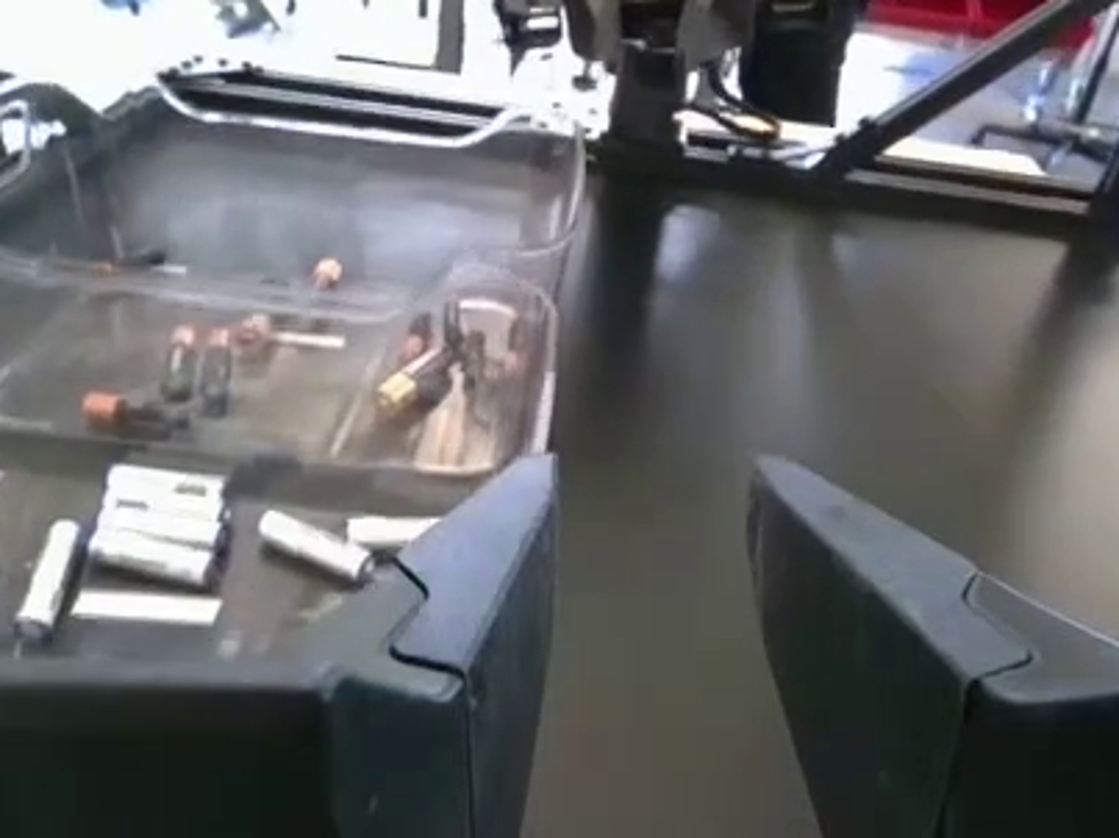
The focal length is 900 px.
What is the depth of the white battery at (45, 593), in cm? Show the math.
True span ≈ 4.3 cm
Opposite edges: (27, 642), (73, 523)
Span in pixels = √((73 - 27)² + (642 - 523)²) = 128 px
Distance from the camera = focal length × true span / span in pixels = 900 × 4.3 / 128 = 30.2 cm
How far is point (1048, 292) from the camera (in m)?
0.558
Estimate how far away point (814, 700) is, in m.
0.084
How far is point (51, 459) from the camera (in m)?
0.344
